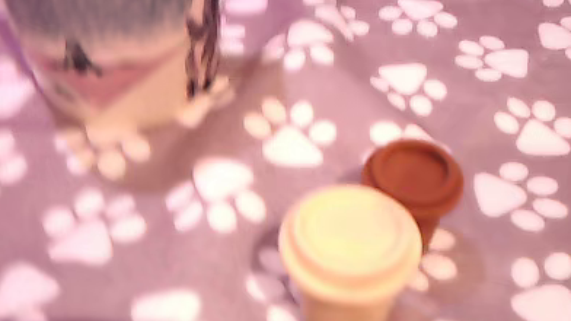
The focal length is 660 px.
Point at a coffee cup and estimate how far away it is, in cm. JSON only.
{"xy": [412, 169], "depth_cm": 19.7}
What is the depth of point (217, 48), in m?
0.261
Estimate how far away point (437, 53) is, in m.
0.286
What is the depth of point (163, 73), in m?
0.234
